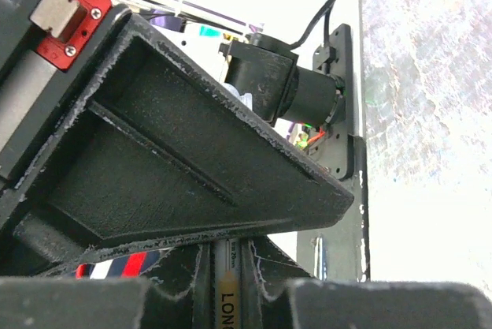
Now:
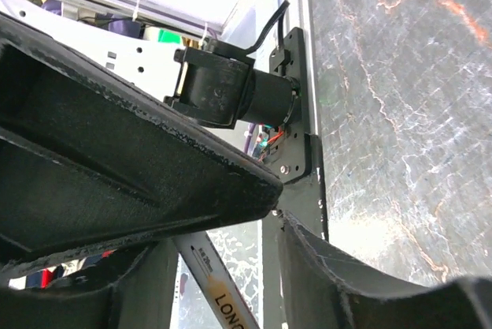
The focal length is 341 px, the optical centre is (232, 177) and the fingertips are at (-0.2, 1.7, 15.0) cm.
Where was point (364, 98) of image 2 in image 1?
[417, 99]
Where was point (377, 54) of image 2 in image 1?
[434, 52]
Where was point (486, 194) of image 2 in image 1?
out of view
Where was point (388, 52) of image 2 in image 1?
[447, 50]
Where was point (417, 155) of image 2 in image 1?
[476, 162]
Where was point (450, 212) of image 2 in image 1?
out of view
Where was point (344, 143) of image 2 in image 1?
[391, 146]
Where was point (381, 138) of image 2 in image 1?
[434, 142]
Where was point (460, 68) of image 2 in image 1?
out of view
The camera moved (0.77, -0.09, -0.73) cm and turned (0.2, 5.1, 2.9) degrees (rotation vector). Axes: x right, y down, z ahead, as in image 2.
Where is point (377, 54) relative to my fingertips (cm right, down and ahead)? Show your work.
Match in image 1: (434, 52)
Lens distortion: small
Corrected for the turn = (434, 52) rotated by (-0.2, -5.1, -2.9) degrees = (389, 50)
Shift in x = 389 - 377 = 12 px
Pixels from centre = 389 - 232 = 157 px
Depth = (focal length * move right - pixels from centre * move ahead) / shift = (341 * 0.77 - 157 * (-0.73)) / 12 = (262.57 - (-114.61)) / 12 = 377.18 / 12 = 31.4 cm
Right of the camera: about 13.5 cm
Down from the camera: about -11.5 cm
Offset = (right, down, depth) - fingertips = (13.5, -11.5, 31.4) - (-0.2, 1.7, 15.0) = (13.7, -13.2, 16.4) cm
Between the fingers? no
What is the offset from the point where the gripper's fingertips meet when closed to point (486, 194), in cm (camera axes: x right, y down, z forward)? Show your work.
Match in image 1: out of view, so can't triangulate
Depth by eye: about 20.8 cm
Right of the camera: about 15.7 cm
Down from the camera: about 1.0 cm
Offset = (right, down, depth) - fingertips = (15.7, 1.0, 20.8) - (-0.2, 1.7, 15.0) = (15.9, -0.7, 5.8) cm
Between the fingers? no
